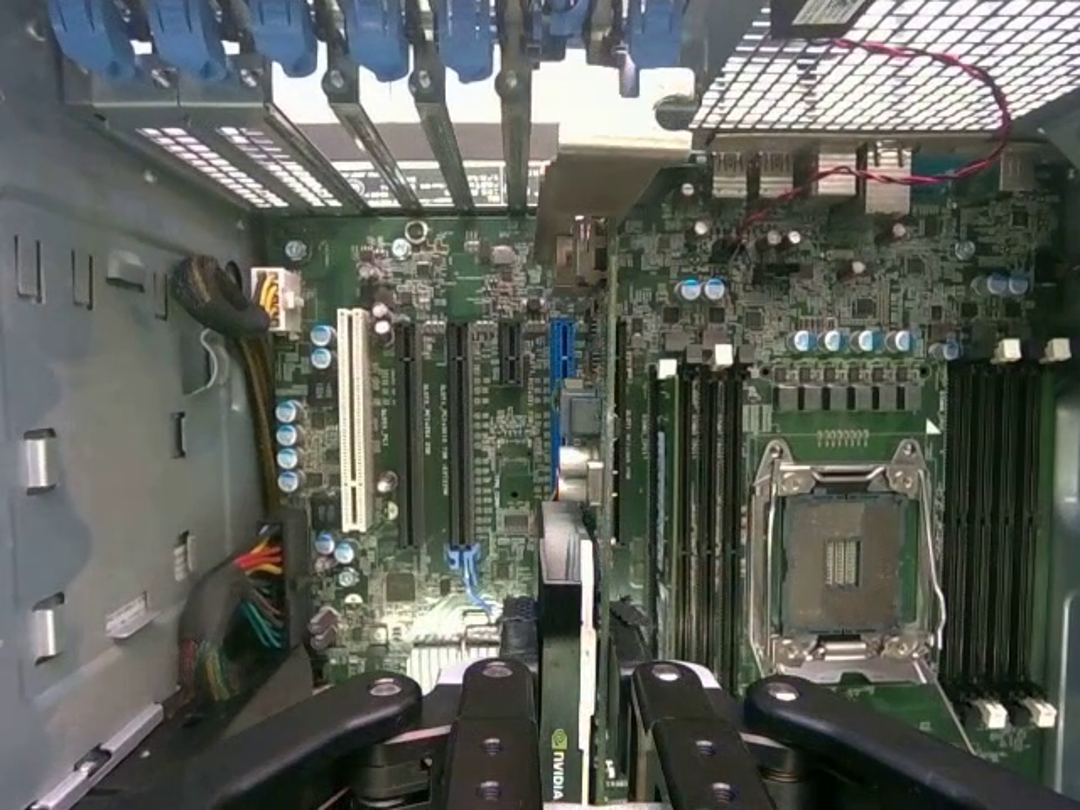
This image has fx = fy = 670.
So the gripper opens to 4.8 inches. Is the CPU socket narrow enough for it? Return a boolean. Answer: True
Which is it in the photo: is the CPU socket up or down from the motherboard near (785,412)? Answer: Down
